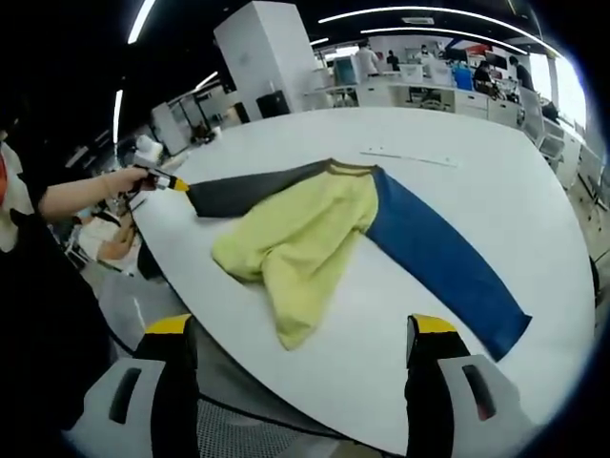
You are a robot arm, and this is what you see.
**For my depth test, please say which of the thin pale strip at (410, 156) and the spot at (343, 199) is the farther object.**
the thin pale strip at (410, 156)

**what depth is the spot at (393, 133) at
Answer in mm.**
about 604 millimeters

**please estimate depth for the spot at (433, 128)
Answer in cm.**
about 57.3 centimeters

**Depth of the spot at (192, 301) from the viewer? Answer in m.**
about 0.329 meters

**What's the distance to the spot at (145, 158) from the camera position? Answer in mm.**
about 355 millimeters

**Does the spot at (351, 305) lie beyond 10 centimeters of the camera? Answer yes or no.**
yes

